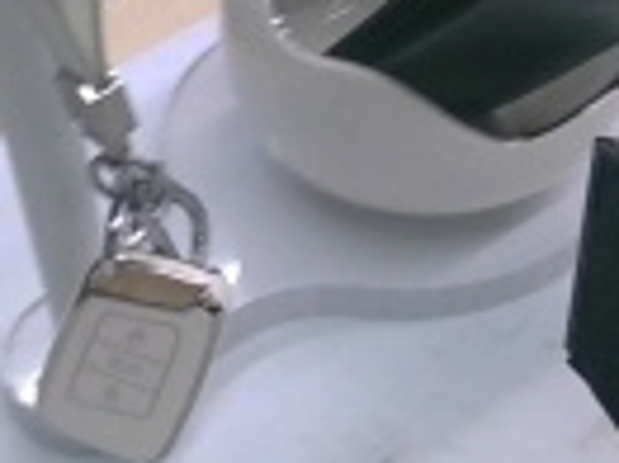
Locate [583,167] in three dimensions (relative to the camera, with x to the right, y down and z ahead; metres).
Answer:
(0.094, -0.022, 0.370)

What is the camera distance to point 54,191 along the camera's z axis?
253 mm

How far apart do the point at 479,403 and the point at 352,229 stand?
0.230 feet

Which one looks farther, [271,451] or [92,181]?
[271,451]

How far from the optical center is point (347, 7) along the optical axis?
36.8cm

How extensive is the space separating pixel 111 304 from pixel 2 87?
0.208 ft

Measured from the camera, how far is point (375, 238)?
34.4 centimetres

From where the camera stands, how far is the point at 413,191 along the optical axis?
0.315 m

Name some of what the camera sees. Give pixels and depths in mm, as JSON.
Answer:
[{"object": "key fob", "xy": [129, 370], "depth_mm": 266}, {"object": "white bowl", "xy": [413, 144], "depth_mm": 295}]

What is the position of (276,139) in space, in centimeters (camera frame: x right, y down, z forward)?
(-1.1, -2.9, 32.5)

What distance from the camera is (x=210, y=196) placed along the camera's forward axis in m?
0.357

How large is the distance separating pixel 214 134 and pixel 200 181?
0.026 m

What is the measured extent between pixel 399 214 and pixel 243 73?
0.075 metres

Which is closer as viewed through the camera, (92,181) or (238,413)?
(92,181)

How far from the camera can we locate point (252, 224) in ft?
1.139

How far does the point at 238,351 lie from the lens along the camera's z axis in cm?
32.7

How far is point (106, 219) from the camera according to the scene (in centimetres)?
26.5
